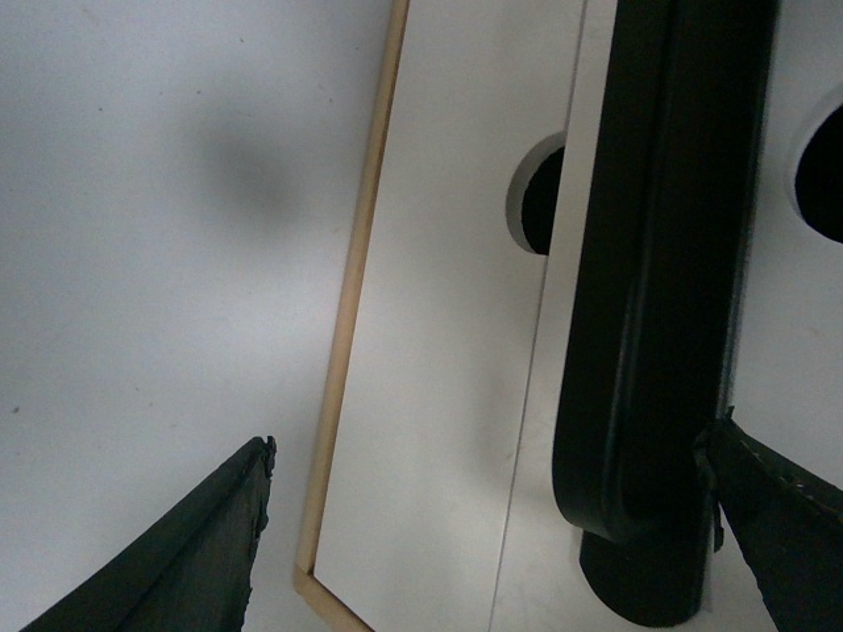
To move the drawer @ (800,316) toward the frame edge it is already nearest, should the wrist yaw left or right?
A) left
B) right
A
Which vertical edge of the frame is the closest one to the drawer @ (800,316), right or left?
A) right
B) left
A
